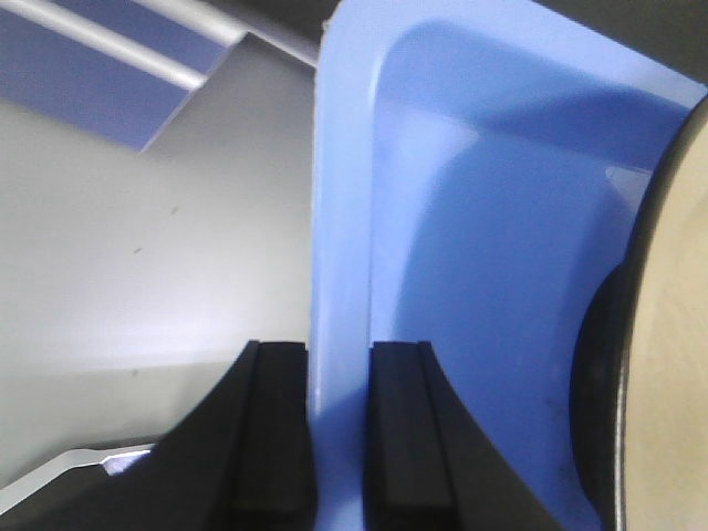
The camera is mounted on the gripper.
Q: Of the point at x=531, y=29 and the rim wall located at x=339, y=277, which has the smaller depth? Use a full sentence.
A: Between the point at x=531, y=29 and the rim wall located at x=339, y=277, the one more in the foreground is the rim wall located at x=339, y=277.
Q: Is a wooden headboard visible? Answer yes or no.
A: no
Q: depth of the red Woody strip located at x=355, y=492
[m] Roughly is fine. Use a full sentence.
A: I can't see the red Woody strip here.
